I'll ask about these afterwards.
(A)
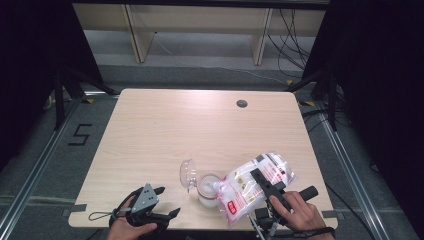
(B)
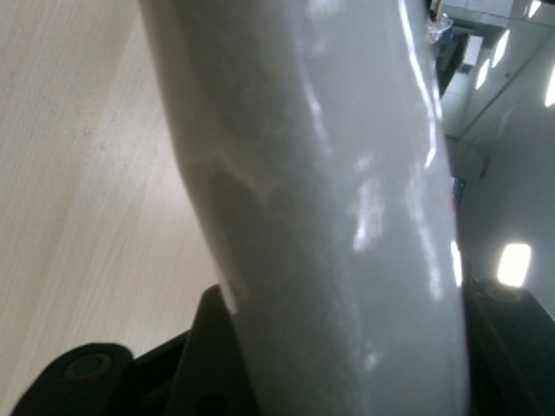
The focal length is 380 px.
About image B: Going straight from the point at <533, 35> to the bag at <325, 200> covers 162 inches.
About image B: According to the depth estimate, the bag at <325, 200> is 2 inches from the camera.
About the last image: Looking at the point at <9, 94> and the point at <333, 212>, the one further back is the point at <9, 94>.
